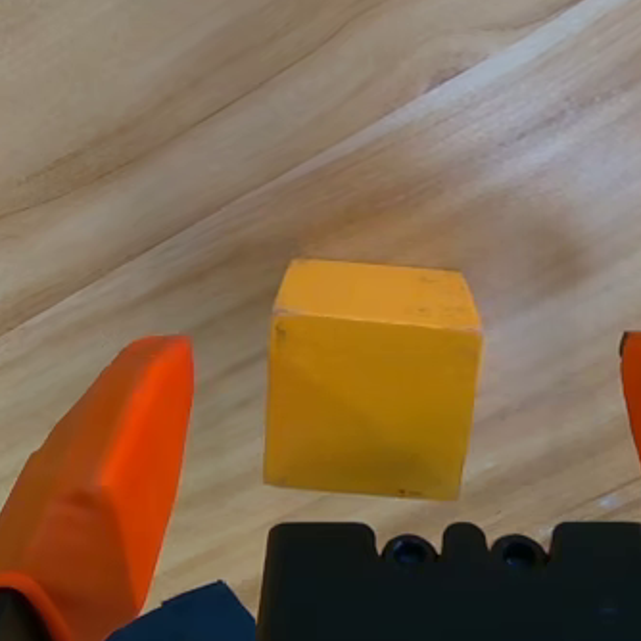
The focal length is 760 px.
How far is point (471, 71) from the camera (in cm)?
16.1
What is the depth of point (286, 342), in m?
0.13
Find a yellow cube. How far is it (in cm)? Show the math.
Location: (375, 344)
Edges: (269, 370), (474, 388)
Span in pixels = sqrt((474 - 269)**2 + (388 - 370)**2) = 206 px
Actual span ~ 3.6 cm
Depth = focal length * actual span / span in pixels = 760 * 3.6 / 206 = 13.3 cm
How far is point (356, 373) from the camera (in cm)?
13.0
